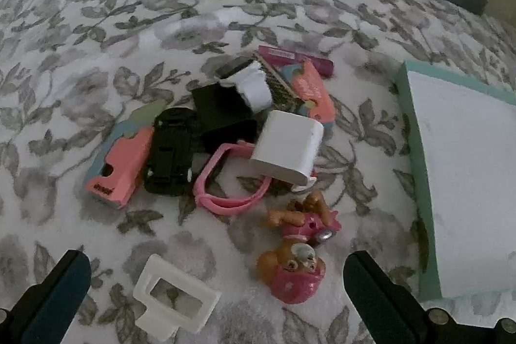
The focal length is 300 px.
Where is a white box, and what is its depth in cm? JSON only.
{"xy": [287, 147], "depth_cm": 19.9}
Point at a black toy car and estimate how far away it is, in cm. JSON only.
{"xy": [170, 151], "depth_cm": 22.3}
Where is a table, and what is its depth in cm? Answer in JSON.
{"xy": [30, 65], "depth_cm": 32.2}
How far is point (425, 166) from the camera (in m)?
0.20
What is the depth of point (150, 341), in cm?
18.5
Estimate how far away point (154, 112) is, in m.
0.26
